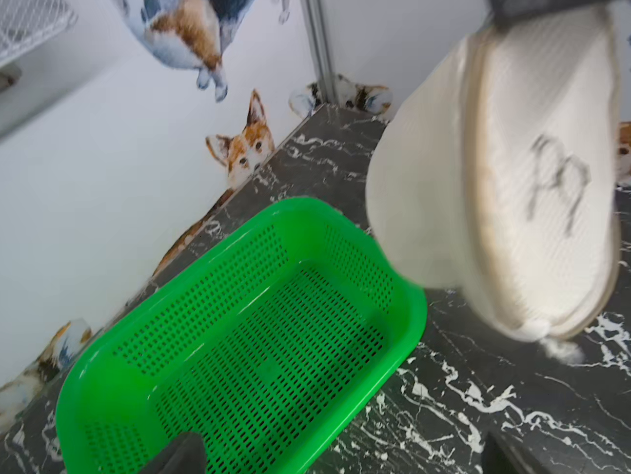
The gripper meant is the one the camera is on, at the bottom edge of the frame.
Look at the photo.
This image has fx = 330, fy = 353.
Straight-line range from the fingertips to the green perforated basket near (x=253, y=355): 38 cm.
